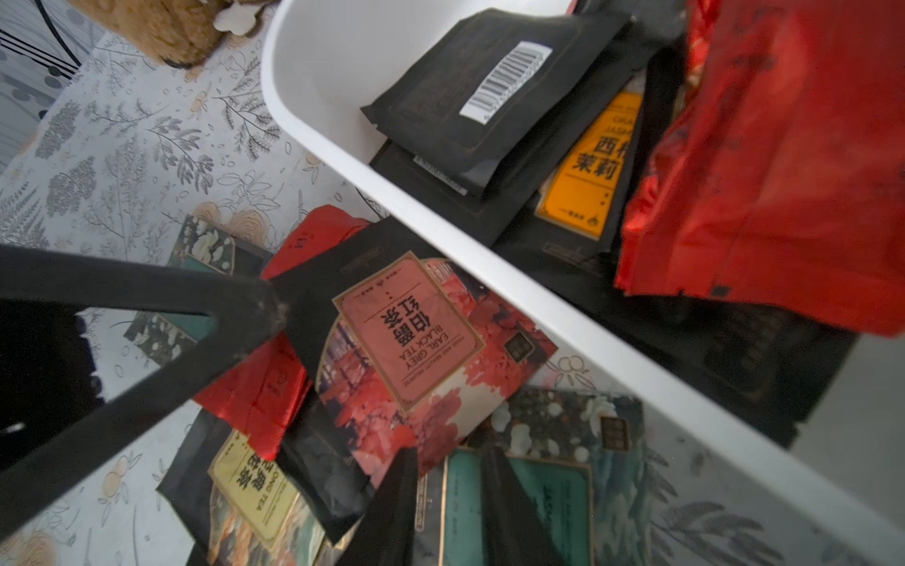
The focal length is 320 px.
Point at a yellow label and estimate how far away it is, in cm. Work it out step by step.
Location: (576, 201)
Edges: (566, 227), (621, 92)
Span in the image = √((621 - 566)² + (227 - 92)²) = 146 px
True span ≈ 4.6 cm
Depth = focal length × true span / span in the image = 320 × 4.6 / 146 = 10.1 cm
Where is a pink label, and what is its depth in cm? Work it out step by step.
Location: (419, 338)
Edges: (374, 275), (444, 378)
Span in the image = √((444 - 374)² + (378 - 275)²) = 125 px
True span ≈ 4.8 cm
Depth = focal length × true span / span in the image = 320 × 4.8 / 125 = 12.3 cm
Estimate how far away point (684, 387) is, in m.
0.052
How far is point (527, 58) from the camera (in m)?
0.118
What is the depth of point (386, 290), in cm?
12.7
